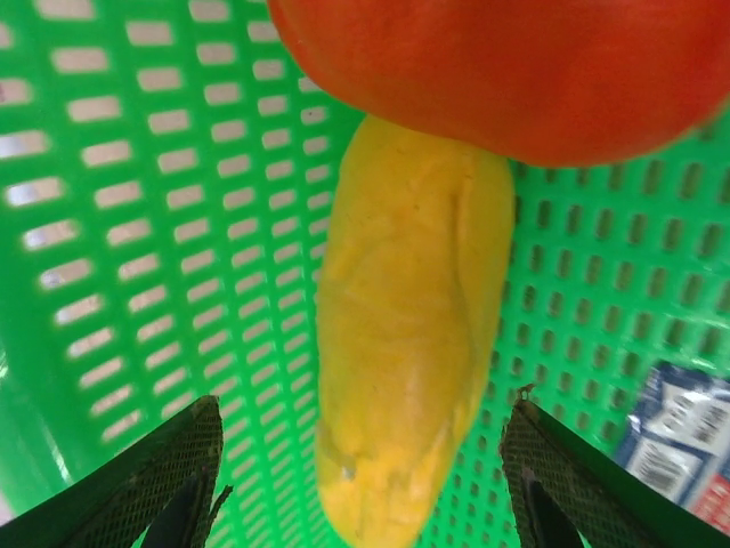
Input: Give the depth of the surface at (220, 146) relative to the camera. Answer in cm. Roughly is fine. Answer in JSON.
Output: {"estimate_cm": 9}
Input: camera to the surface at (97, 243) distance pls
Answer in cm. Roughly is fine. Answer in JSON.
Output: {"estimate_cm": 8}
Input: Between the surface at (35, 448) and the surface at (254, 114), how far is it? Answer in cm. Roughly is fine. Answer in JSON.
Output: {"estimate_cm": 8}
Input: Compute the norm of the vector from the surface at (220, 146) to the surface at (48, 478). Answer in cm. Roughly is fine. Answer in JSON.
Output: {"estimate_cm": 7}
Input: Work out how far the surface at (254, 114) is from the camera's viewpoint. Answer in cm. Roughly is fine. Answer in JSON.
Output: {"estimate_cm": 9}
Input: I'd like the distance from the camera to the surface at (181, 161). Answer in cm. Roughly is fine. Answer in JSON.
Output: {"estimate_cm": 8}
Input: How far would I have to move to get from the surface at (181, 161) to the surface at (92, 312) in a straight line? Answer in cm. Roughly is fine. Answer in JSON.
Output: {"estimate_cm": 3}
